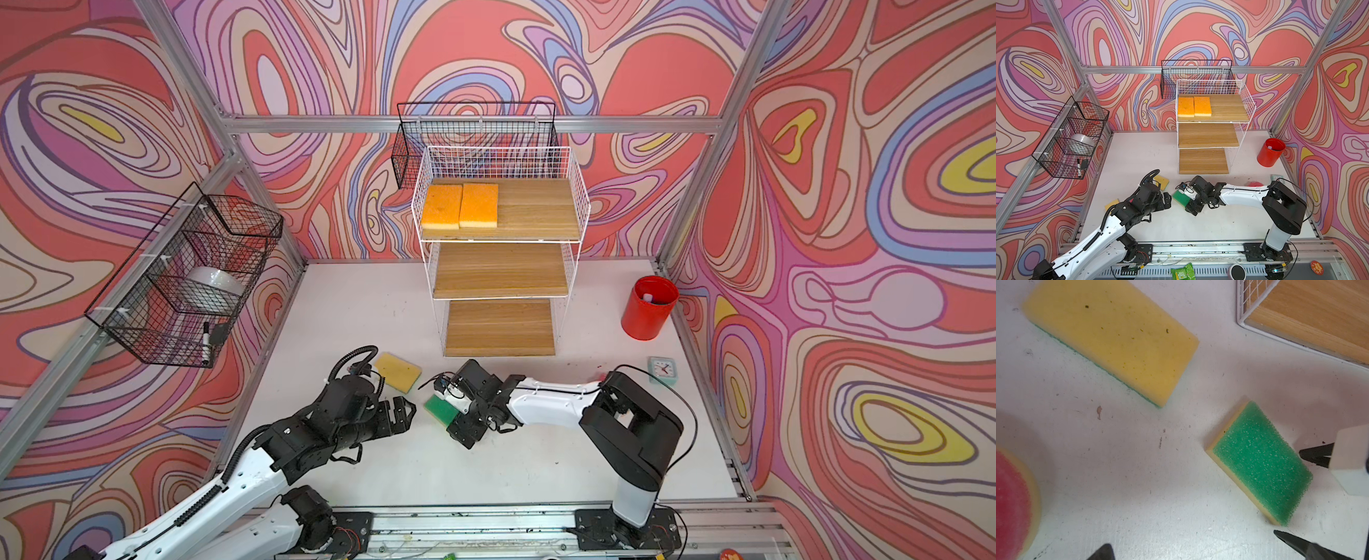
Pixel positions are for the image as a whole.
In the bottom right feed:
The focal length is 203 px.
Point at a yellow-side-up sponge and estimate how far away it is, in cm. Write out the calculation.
Position in the image: (1112, 332)
Edges: (1090, 360), (1137, 289)
Span in pixels = √((1137 - 1090)² + (360 - 289)²) = 85 px
Actual span ≈ 7.0 cm
Depth = focal length × actual span / span in pixels = 203 × 7.0 / 85 = 16.7 cm
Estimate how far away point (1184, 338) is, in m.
0.185
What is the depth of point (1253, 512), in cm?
21.9
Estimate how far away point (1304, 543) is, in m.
0.193
